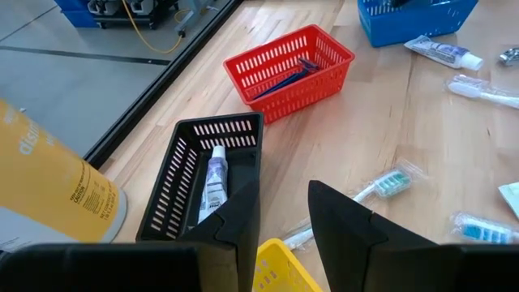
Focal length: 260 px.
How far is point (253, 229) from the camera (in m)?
0.086
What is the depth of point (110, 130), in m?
0.409
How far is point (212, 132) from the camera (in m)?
0.334
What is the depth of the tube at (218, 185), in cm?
31.0
